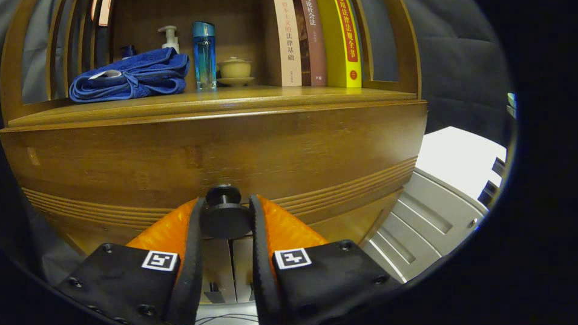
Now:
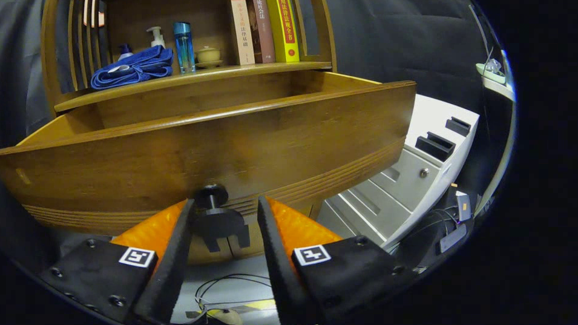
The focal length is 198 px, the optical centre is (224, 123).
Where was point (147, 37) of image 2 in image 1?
[158, 39]
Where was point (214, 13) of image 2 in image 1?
[247, 15]
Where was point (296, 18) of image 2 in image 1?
[360, 28]
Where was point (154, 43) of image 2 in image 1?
[164, 45]
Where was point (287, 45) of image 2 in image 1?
[348, 64]
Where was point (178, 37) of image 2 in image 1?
[198, 42]
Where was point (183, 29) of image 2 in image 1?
[204, 32]
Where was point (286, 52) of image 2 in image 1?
[347, 74]
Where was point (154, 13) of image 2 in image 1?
[172, 10]
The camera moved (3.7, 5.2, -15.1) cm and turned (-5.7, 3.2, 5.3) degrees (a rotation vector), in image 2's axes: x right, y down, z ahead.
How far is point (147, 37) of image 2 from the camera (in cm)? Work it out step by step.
Match in image 1: (158, 39)
Lens distortion: too large to triangulate
Estimated depth ≈ 57.5 cm
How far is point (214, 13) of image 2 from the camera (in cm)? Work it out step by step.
Match in image 1: (247, 15)
Lens distortion: too large to triangulate
Estimated depth ≈ 58.5 cm
